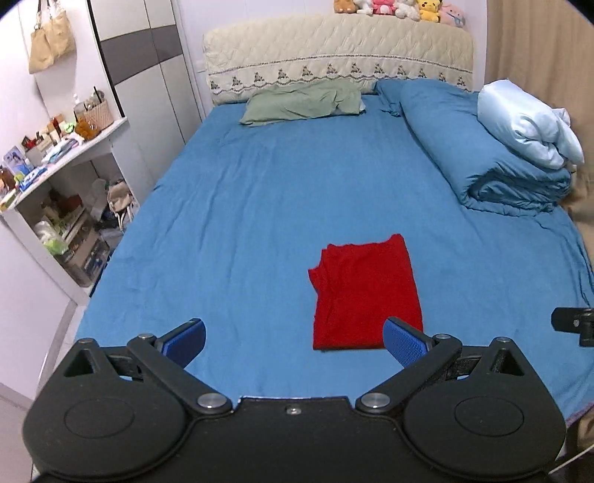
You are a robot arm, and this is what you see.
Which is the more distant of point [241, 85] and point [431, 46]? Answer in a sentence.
It's point [241, 85].
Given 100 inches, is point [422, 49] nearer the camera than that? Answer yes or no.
Yes.
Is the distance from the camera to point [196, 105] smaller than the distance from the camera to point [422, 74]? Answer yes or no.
No.
